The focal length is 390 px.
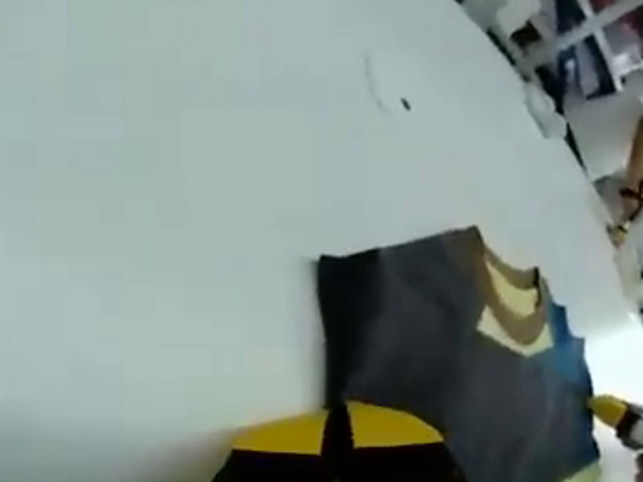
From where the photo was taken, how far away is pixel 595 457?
0.282 meters

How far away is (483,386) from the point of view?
18.5cm

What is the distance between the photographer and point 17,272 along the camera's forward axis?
3.07 inches

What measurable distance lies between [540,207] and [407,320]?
1.245 ft

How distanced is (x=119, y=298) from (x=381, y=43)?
27.9cm

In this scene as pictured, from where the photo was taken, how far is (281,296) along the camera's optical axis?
133 mm

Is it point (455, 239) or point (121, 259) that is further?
point (455, 239)

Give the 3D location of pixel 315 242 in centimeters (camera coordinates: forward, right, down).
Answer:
(15.3, -0.3, 0.1)

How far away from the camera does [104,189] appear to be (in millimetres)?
103

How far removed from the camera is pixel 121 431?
0.269 feet

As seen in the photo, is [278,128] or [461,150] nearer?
[278,128]

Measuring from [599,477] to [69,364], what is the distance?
49.0 cm

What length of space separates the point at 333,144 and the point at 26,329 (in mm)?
153

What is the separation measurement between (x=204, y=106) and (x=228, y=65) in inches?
1.23

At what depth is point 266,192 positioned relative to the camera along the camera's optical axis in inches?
5.77

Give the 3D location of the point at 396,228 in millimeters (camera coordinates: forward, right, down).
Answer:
(195, 38, -6)

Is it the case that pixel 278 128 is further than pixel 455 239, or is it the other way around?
pixel 455 239

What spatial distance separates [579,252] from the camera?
0.549 metres

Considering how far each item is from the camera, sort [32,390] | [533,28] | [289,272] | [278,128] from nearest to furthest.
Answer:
[32,390]
[289,272]
[278,128]
[533,28]

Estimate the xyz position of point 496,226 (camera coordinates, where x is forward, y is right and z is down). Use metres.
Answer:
(0.297, 0.142, -0.011)

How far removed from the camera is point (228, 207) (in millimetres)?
132

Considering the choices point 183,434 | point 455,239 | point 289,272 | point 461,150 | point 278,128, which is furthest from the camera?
point 461,150

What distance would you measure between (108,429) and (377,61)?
276mm
